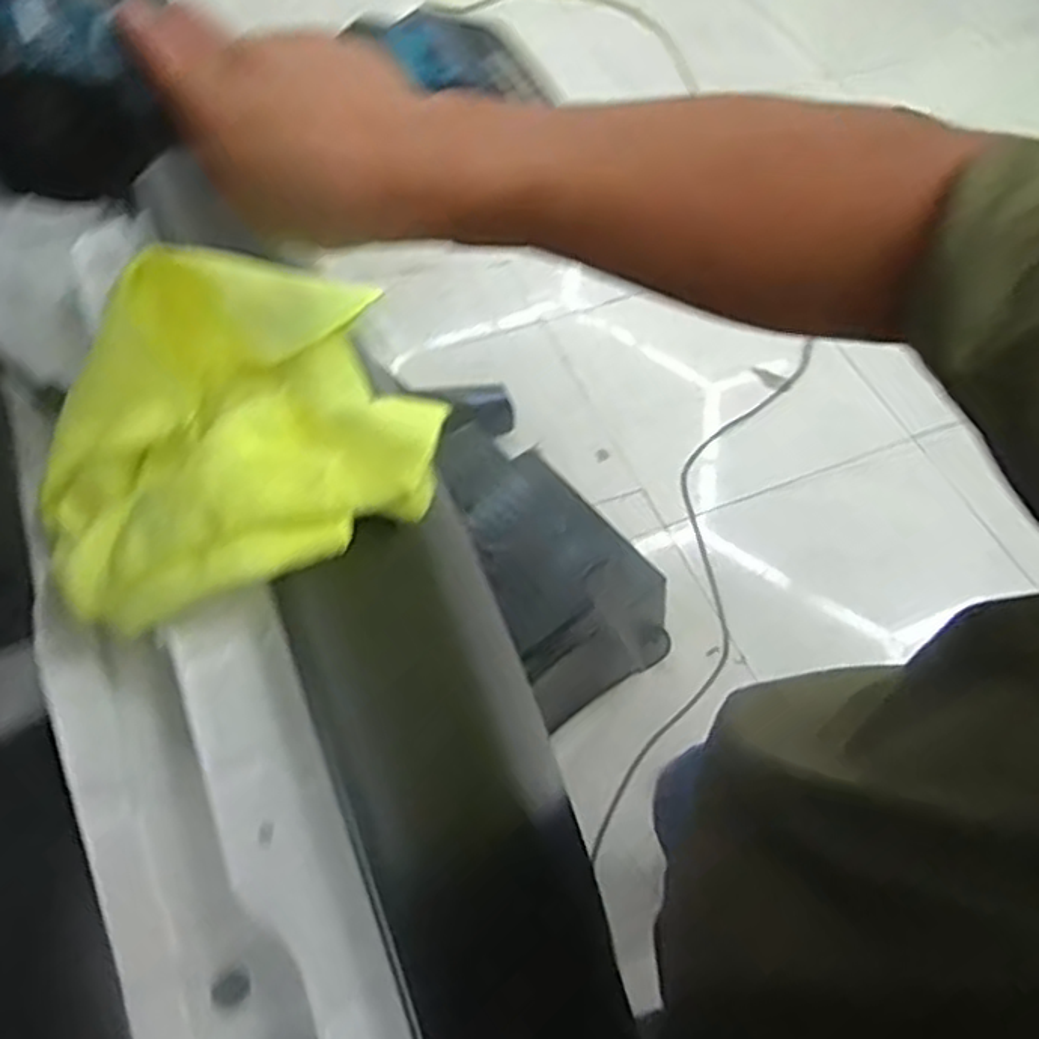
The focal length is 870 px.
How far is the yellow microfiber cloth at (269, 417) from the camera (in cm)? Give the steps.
Edges: (51, 443), (438, 443)
True span: about 20.5 cm
Span in the image = 438 - 51 = 387 px
Depth = focal length * true span / span in the image = 870 * 20.5 / 387 = 46.1 cm
